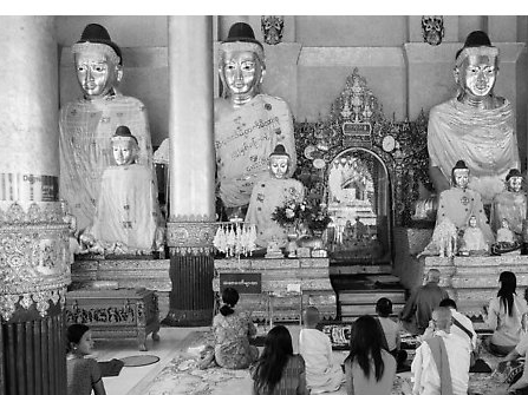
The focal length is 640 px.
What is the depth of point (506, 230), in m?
8.500
